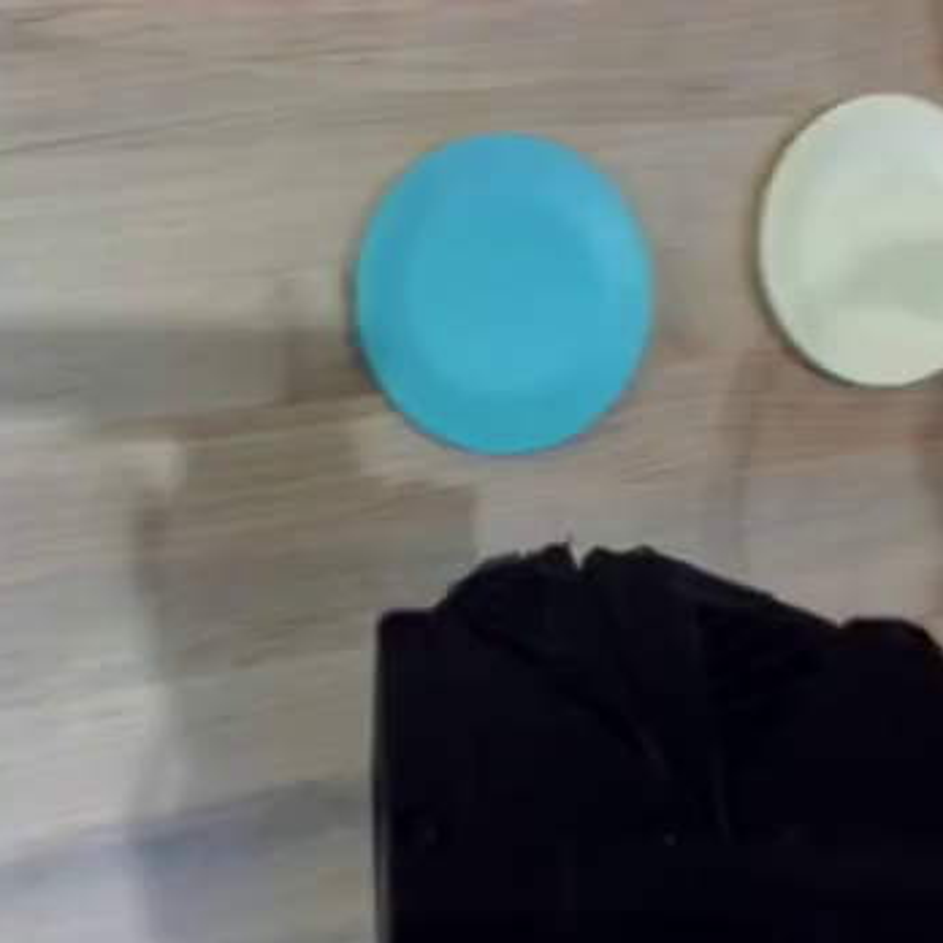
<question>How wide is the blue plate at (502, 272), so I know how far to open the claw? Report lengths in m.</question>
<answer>About 0.11 meters.</answer>
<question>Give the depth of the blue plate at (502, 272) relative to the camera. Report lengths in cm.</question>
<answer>Its depth is about 36 centimeters.</answer>
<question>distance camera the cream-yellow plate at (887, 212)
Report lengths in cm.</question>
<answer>Somewhere near 40 centimeters.</answer>
